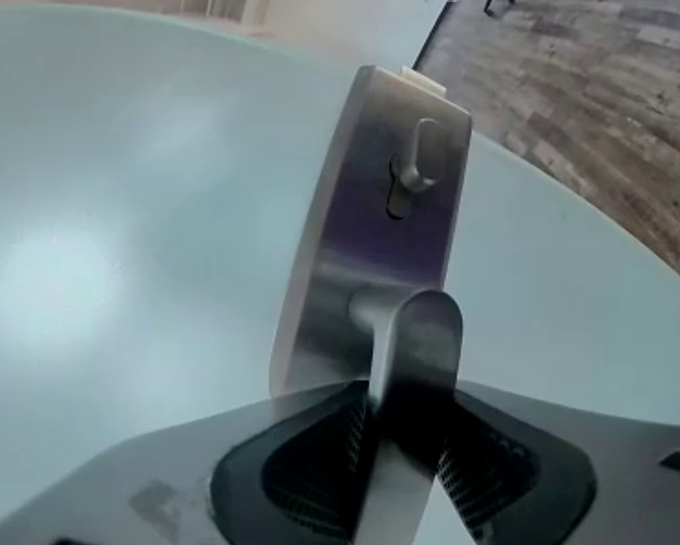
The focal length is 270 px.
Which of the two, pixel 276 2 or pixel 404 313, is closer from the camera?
pixel 404 313

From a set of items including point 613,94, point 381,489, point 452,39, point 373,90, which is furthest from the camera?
point 452,39

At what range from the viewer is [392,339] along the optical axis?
0.087 m

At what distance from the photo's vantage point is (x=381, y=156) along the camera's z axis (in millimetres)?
118

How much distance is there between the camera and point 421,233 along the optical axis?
12.1 cm

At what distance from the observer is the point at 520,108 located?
132.0cm

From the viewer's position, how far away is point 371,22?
9.621ft

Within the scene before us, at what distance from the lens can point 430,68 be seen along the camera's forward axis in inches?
116.56

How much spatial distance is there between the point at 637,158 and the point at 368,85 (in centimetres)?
126.9

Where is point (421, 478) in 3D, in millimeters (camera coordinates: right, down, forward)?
(27, 77, 87)

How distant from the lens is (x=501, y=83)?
152.8 cm

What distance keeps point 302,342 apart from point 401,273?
5.3 centimetres

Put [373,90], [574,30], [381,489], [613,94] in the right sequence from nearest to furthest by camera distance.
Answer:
[381,489]
[373,90]
[613,94]
[574,30]

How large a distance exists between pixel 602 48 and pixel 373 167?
176.6 cm

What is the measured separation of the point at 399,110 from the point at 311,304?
0.328 feet

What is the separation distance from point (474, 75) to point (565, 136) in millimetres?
1408

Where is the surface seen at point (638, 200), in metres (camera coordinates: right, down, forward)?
(1.076, -0.248, 0.630)

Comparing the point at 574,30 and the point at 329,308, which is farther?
the point at 574,30

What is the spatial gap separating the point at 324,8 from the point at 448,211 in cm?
463.1

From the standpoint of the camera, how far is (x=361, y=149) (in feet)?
0.385

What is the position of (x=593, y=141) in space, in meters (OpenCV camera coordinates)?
(1.112, -0.579, 0.832)

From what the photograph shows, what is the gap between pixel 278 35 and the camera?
322.8cm
